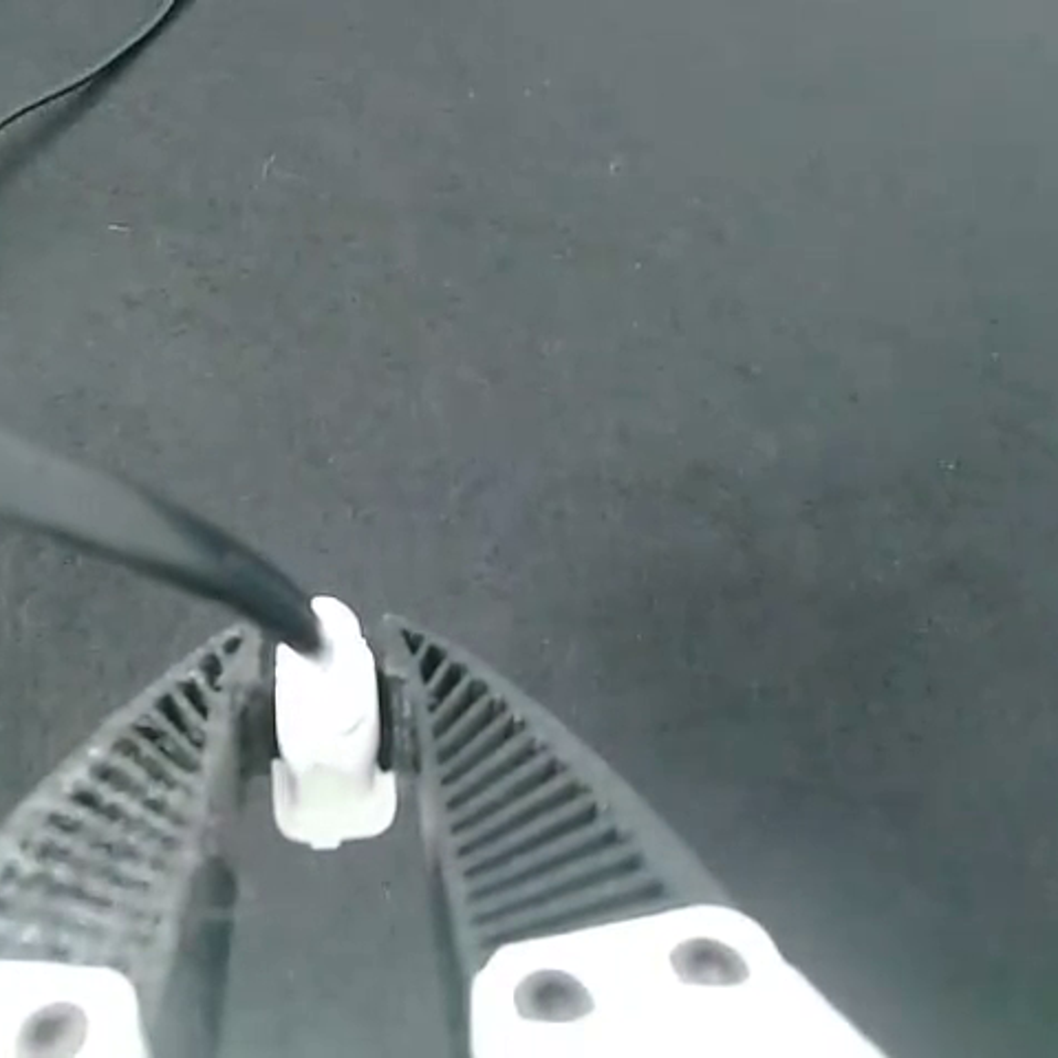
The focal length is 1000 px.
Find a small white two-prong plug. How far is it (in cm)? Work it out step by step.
Location: (327, 739)
Edge pixels: (275, 726), (381, 718)
Span in the image = √((381 - 275)² + (726 - 718)²) = 106 px
Real span ≈ 1.2 cm
Distance = focal length · real span / span in the image = 1000 · 1.2 / 106 = 11.3 cm
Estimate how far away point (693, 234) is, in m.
0.28
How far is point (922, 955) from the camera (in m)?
0.21
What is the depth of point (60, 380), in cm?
26.3
